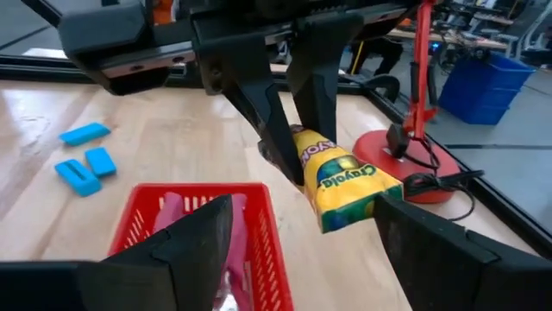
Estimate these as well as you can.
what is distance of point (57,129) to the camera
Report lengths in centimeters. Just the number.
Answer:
37.6
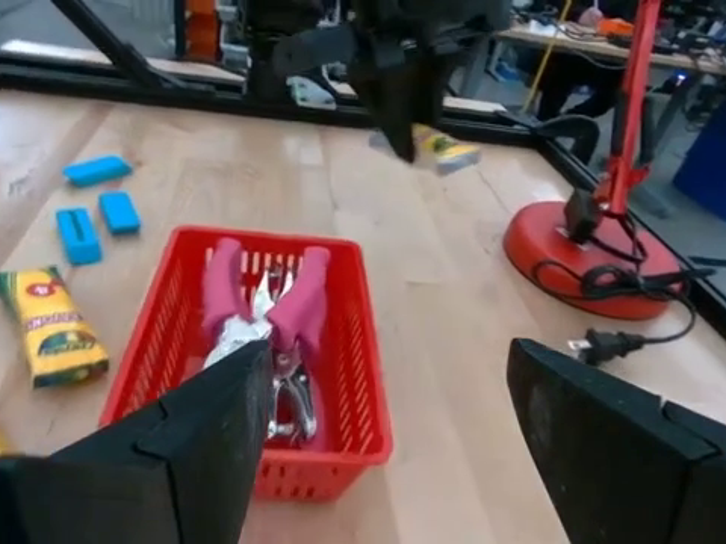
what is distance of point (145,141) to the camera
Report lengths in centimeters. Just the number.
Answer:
48.5
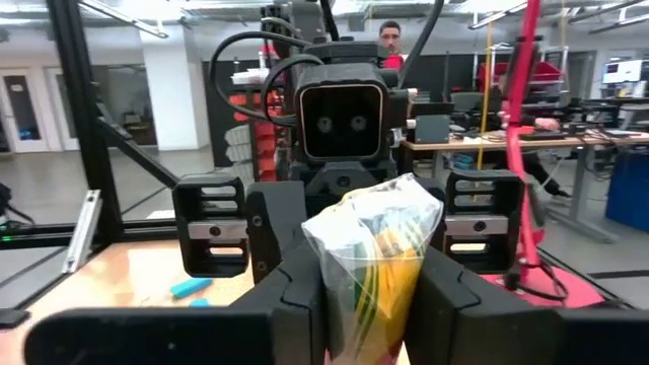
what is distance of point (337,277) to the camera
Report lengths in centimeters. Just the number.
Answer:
6.9
